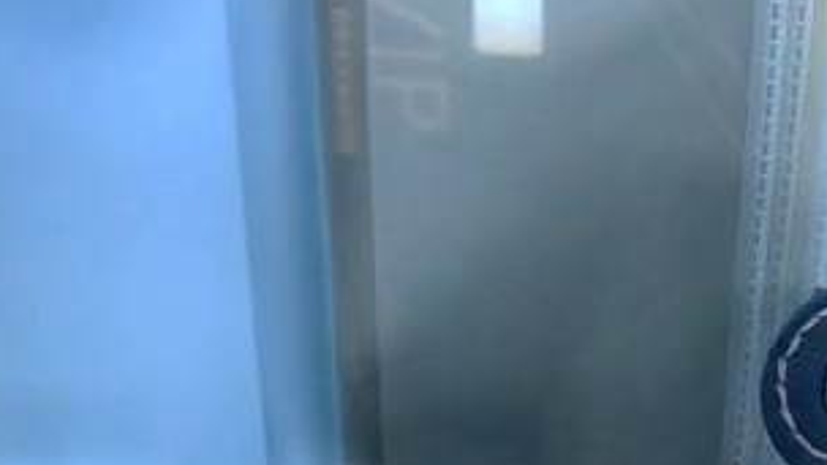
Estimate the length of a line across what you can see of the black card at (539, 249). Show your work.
True size ≈ 5.1 cm
Edge pixels: (332, 244), (740, 255)
Apparent size = √((740 − 332)² + (255 − 244)²) = 408 px
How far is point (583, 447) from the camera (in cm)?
15.1
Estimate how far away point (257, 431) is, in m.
0.16
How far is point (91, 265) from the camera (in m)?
0.16
